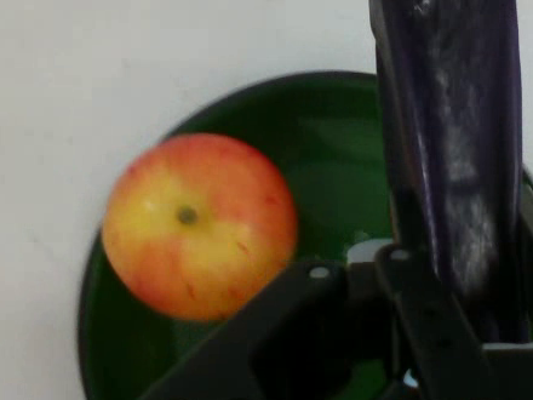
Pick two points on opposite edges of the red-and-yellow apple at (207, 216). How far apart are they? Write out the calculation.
Real size ≈ 7.8 cm
Opposite edges: (128, 287), (269, 162)
Size in pixels = sqrt((269 - 128)^2 + (287 - 162)^2) = 188 px
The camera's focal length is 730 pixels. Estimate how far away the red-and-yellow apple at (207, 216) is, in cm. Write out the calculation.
Distance = focal length * real size / size in pixels = 730 * 7.8 / 188 = 30.3 cm
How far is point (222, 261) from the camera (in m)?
0.30
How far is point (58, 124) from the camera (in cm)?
40.3
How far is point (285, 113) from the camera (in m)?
0.36
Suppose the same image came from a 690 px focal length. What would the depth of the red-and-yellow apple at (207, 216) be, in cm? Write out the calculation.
Distance = focal length * real size / size in pixels = 690 * 7.8 / 188 = 28.6 cm
